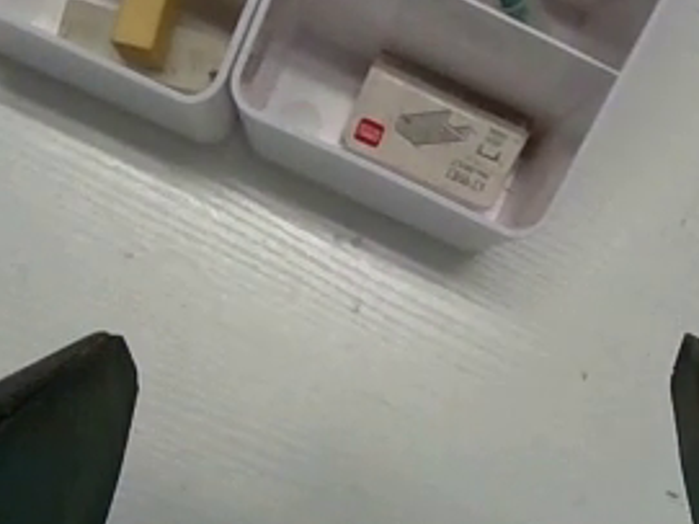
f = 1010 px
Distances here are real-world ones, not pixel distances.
Operator: dist the spot at column 266, row 285 to the spot at column 135, row 179? A rough figure will do.
Robot: 6 cm
Operator: Find the depth of the spot at column 42, row 58. A rough figure will do.
Robot: 31 cm
Operator: Determine whether the spot at column 135, row 179 is positioned at a distance of less than 57 cm from the camera.
Robot: yes
Operator: Work out how far the spot at column 285, row 300 is from the spot at column 174, row 453. A rough figure will do.
Robot: 6 cm
Operator: What's the 3D distance the spot at column 308, row 336 to the spot at column 42, row 58? A rough figure will do.
Robot: 12 cm
Operator: For this image, determine the depth of the spot at column 174, row 453. A rough figure will do.
Robot: 34 cm
